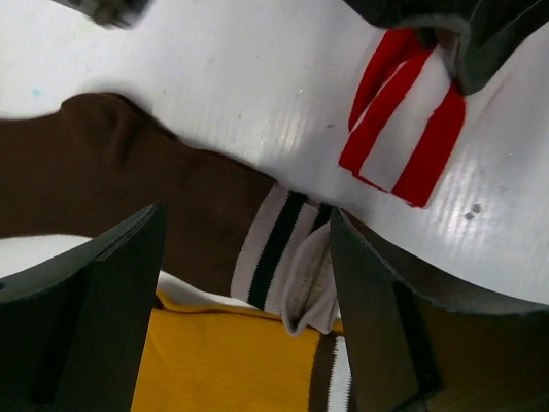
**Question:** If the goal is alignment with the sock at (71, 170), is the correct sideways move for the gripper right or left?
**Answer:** Left

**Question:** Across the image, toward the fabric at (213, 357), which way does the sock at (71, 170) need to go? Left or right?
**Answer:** Right

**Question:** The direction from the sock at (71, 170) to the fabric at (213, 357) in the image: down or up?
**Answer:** Down

